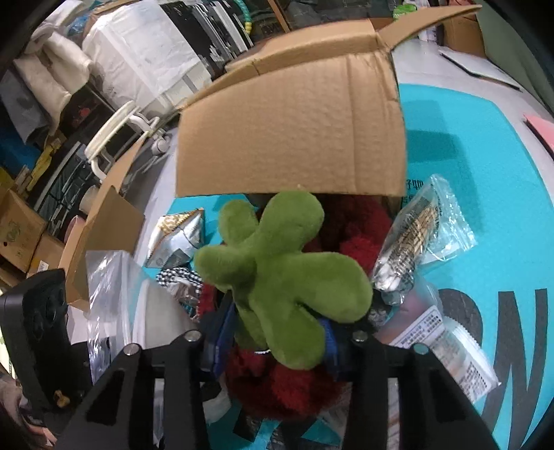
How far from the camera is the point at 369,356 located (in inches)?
2.52

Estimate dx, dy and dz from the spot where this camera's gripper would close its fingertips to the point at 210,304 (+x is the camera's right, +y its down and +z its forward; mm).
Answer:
(-49, 11, 17)

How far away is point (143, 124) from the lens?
0.500 m

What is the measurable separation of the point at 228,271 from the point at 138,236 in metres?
0.388

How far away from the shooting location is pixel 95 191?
704mm

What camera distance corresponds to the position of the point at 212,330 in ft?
0.270

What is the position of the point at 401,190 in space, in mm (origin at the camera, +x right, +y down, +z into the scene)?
(56, -21, 81)

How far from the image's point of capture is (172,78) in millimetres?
560

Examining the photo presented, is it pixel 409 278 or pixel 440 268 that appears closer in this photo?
pixel 409 278

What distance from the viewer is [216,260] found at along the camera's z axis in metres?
0.092

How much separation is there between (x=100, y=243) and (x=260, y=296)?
342 millimetres

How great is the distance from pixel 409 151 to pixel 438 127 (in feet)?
0.269

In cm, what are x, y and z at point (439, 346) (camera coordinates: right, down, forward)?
(8.8, 5.7, 7.7)

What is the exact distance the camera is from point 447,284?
0.136 m

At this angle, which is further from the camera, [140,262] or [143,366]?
[140,262]

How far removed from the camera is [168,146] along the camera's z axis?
0.583 metres

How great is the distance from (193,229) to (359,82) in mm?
228

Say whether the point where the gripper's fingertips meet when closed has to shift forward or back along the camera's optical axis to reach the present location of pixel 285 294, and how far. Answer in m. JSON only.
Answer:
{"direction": "back", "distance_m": 0.035}

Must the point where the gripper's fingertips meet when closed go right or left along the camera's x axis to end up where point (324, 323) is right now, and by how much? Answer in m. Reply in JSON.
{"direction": "right", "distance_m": 0.021}

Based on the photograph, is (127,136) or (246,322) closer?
(246,322)

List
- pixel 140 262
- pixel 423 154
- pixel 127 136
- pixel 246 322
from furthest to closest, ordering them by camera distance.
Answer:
pixel 127 136
pixel 140 262
pixel 423 154
pixel 246 322

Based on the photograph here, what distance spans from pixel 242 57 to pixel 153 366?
4.183 ft

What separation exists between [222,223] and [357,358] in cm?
9.8

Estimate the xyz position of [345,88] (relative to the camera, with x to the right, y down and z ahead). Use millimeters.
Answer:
(34, -74, 81)

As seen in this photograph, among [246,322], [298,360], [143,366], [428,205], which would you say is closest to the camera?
[143,366]

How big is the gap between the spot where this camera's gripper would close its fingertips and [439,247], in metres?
0.146

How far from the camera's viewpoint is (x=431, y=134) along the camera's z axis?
208 millimetres
